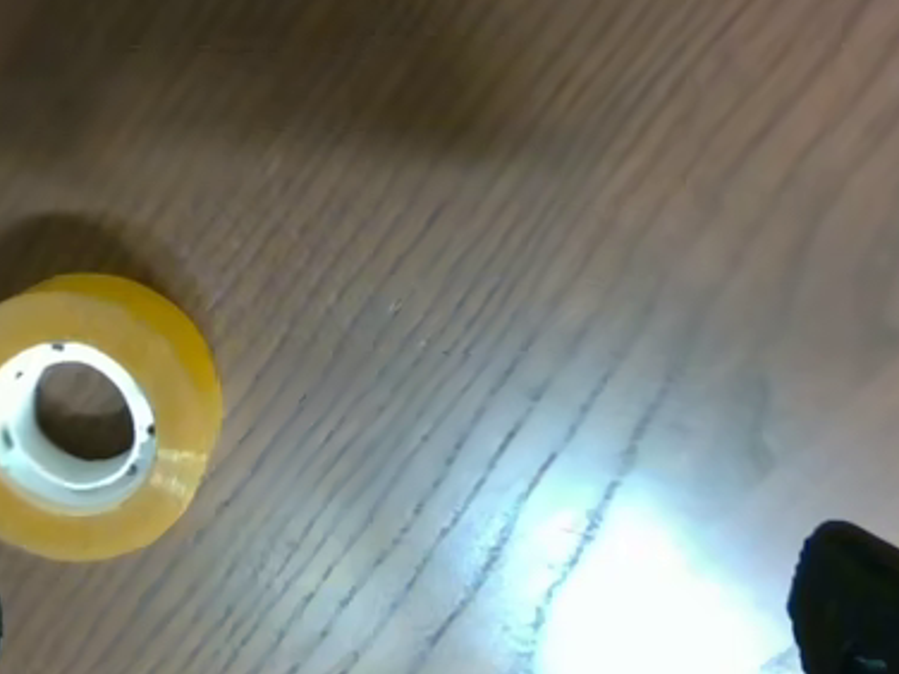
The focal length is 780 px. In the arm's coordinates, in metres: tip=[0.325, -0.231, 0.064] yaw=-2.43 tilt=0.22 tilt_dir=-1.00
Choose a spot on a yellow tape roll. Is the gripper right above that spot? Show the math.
Yellow tape roll: at (75, 507)
Where the gripper would land: (354, 409)
Error right in the picture ≈ -0.057 m
Error up in the picture ≈ -0.016 m
Picture right, in the arm's axes = (cos(yaw), sin(yaw)) = (cos(-2.43), sin(-2.43)) = (-0.757, -0.653)
Picture up, in the arm's axes = (-sin(yaw), cos(yaw)) = (0.653, -0.757)
Move = error right × picture right + error up × picture up = -0.057 × (-0.757, -0.653) + (-0.016) × (0.653, -0.757) = (0.033, 0.049) m
Goal = tip + move = (0.325, -0.231) + (0.033, 0.049) = (0.358, -0.182) m
Length of the move = √(0.033² + 0.049²) = 0.059 m
Lined up (within 0.02 m)? 0.059 ≥ 0.02, so no
